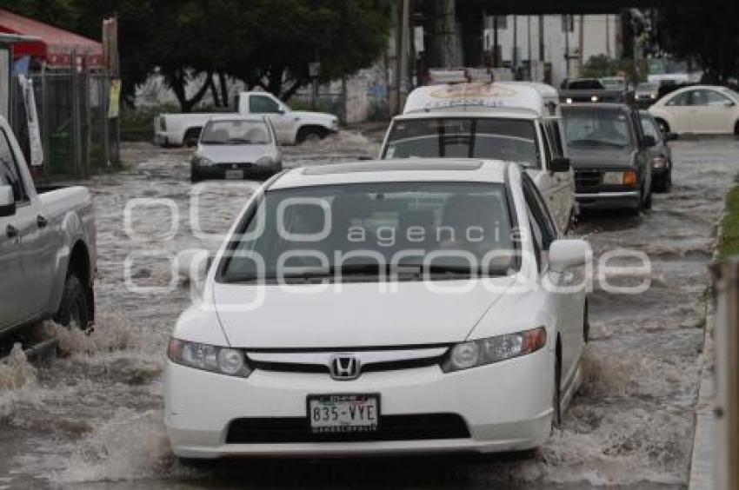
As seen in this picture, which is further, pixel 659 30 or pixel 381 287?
pixel 659 30

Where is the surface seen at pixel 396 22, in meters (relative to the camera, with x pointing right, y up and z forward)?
(1.03, 8.38, 63.66)

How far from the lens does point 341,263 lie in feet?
27.8

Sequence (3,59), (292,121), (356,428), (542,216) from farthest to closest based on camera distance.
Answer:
(292,121)
(3,59)
(542,216)
(356,428)

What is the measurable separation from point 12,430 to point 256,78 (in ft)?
164

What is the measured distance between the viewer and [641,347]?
40.4ft

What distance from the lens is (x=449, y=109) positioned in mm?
18031

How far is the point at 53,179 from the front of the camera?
107 ft

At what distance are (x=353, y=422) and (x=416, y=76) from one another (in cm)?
5829

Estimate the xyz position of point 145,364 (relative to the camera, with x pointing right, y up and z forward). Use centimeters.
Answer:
(-156, -83, 1180)

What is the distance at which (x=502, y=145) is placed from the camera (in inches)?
666

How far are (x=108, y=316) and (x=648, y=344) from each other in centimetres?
456

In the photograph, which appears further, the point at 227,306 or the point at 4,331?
the point at 4,331

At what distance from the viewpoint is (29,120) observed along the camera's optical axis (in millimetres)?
28500

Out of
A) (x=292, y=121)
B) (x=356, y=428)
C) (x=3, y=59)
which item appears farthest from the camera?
(x=292, y=121)

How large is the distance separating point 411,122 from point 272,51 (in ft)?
131

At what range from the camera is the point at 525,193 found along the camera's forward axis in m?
9.47

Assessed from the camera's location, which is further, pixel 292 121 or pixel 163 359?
pixel 292 121

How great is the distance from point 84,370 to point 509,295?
173 inches

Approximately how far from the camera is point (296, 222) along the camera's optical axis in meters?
8.92

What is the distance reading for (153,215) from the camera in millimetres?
26234

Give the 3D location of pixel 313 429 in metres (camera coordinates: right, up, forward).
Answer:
(-0.25, -0.81, 7.43)

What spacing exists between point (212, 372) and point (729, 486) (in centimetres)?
394
